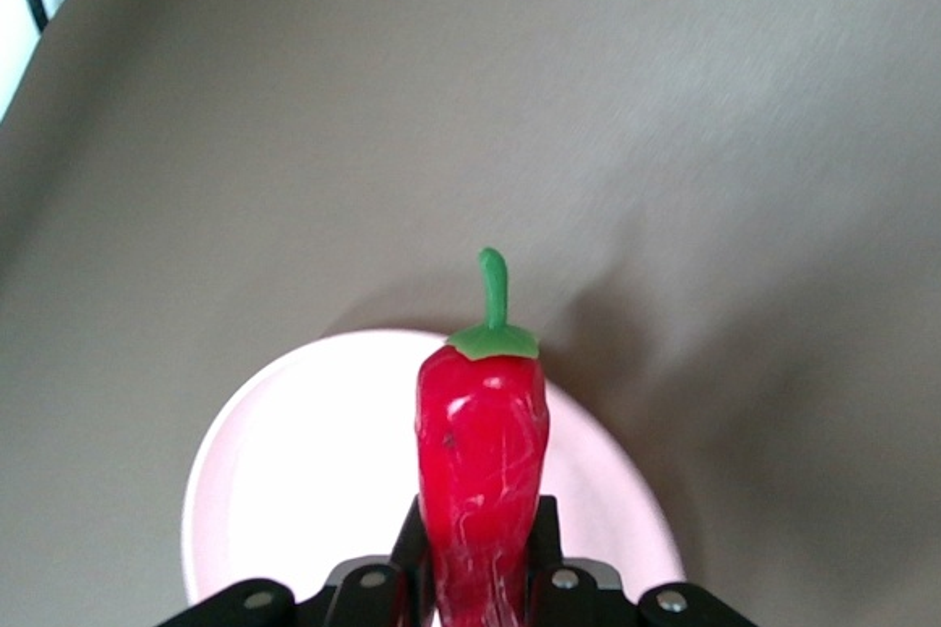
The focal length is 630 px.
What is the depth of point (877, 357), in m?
0.199
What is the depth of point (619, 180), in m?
0.213
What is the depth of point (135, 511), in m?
0.295
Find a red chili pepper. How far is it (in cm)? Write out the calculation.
Position in the image: (483, 420)
Endpoints: (420, 461), (541, 461)
Span in the image = 541 - 420 = 121 px
True span ≈ 2.4 cm
Depth = focal length × true span / span in the image = 630 × 2.4 / 121 = 12.5 cm
